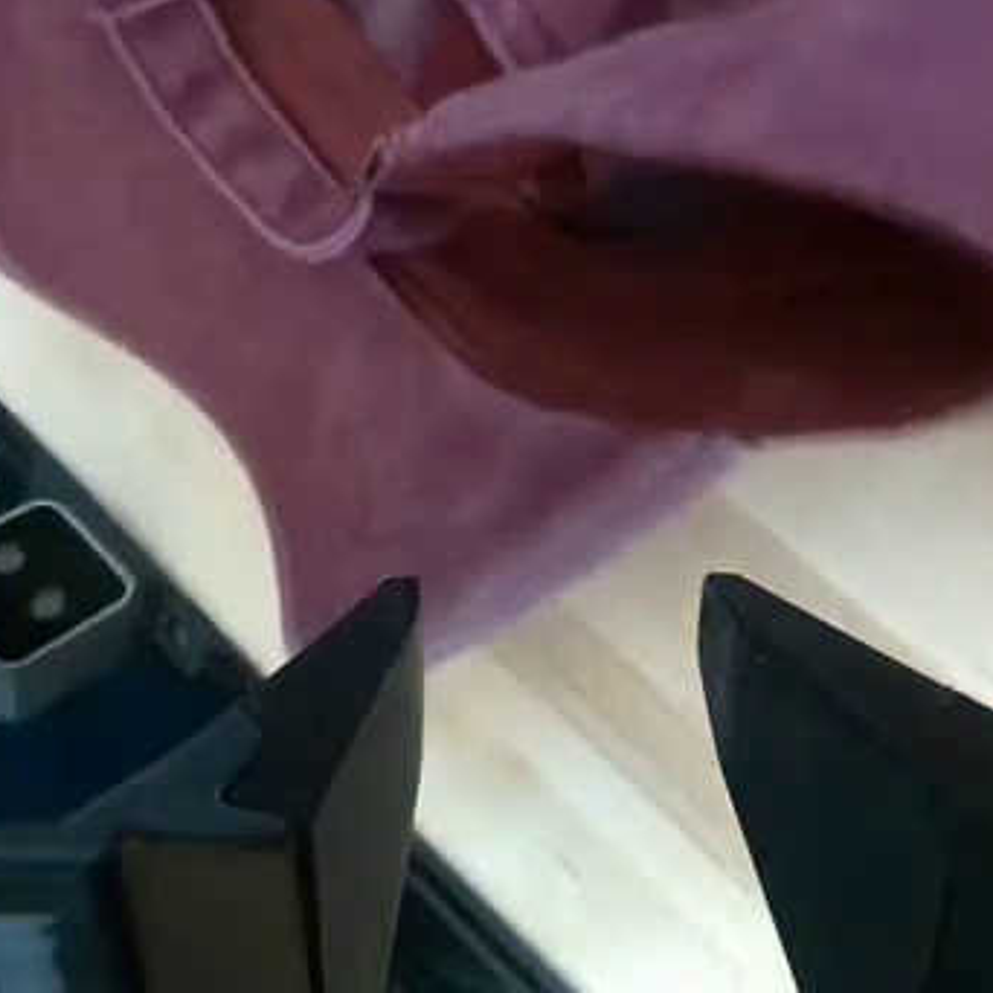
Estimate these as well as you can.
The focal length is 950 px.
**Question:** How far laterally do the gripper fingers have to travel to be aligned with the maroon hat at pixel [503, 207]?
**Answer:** Close to 0.8 cm to the left.

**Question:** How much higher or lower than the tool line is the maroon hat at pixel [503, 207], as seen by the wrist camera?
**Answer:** Around 4.2 cm up, I think.

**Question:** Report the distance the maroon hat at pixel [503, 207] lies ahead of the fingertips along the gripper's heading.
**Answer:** About 5.9 cm along the axis.

